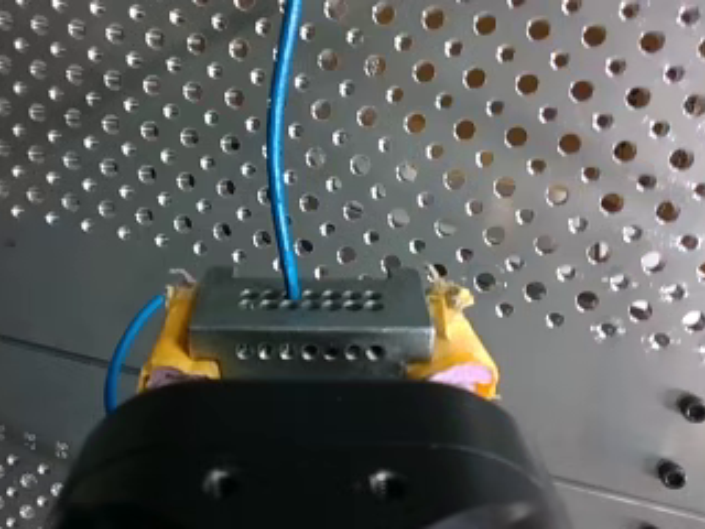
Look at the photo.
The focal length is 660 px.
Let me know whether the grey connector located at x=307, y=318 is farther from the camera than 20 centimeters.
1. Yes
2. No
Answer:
2
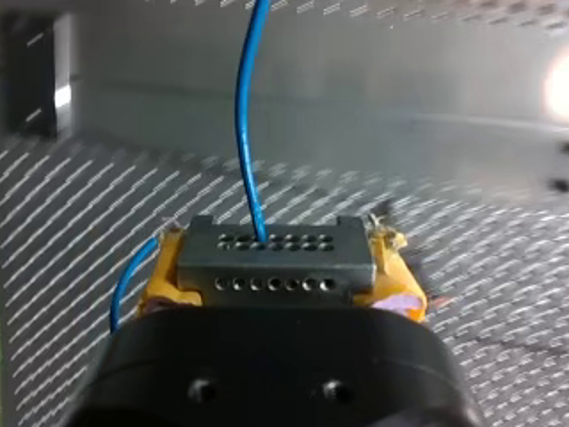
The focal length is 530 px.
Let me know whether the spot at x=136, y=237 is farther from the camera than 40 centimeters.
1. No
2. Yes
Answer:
2
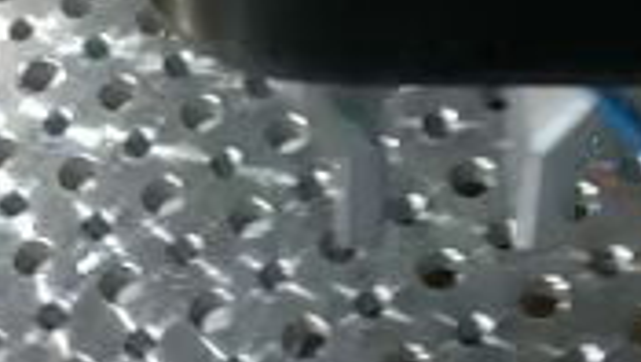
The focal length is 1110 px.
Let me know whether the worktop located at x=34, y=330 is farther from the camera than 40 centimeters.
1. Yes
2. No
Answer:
2
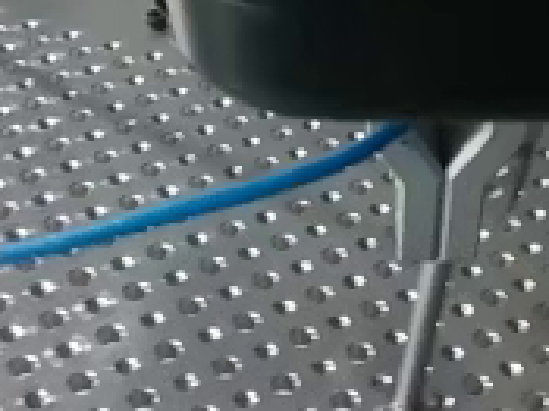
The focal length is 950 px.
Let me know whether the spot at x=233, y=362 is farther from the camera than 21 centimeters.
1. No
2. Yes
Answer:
2
